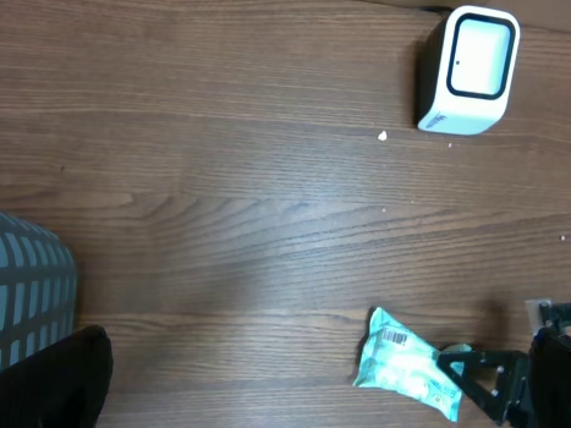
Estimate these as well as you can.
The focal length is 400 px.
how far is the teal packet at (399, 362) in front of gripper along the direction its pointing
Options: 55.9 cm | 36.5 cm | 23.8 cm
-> 23.8 cm
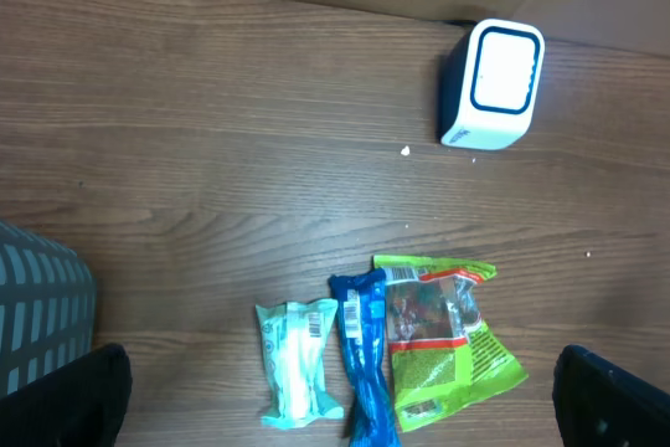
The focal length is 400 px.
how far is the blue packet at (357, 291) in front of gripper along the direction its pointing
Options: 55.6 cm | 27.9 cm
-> 27.9 cm
